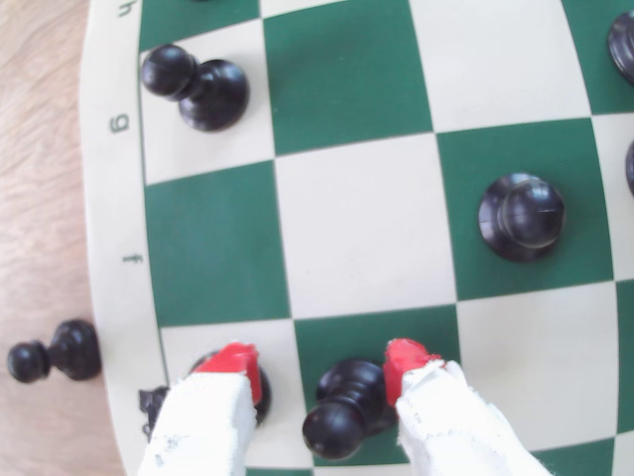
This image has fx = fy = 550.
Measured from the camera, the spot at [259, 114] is 0.13 m away.
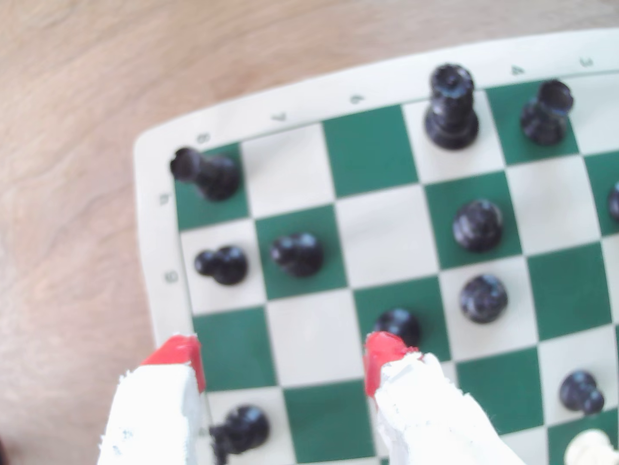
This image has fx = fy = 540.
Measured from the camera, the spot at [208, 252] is 0.21 m away.
